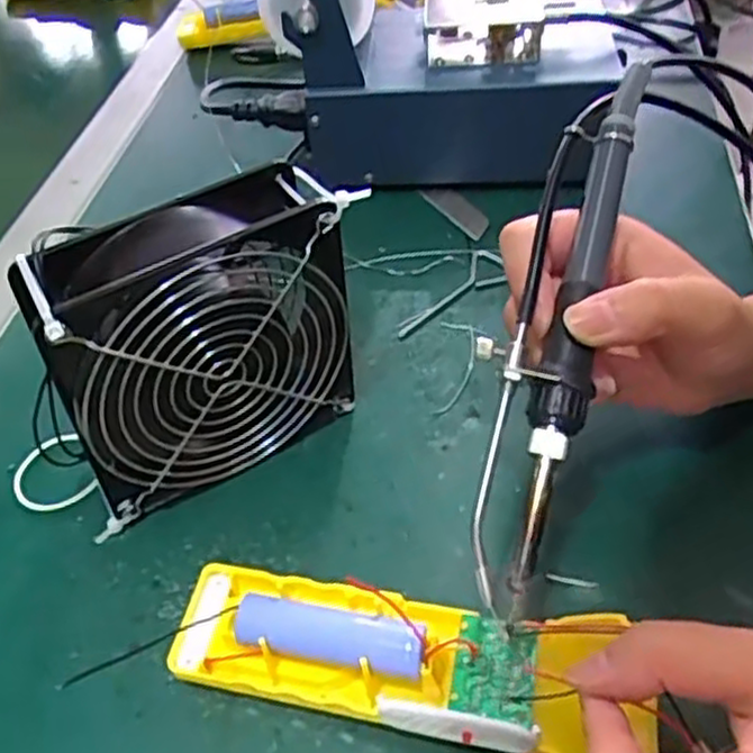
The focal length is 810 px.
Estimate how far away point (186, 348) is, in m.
0.316
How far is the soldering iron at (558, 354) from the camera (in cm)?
28.5
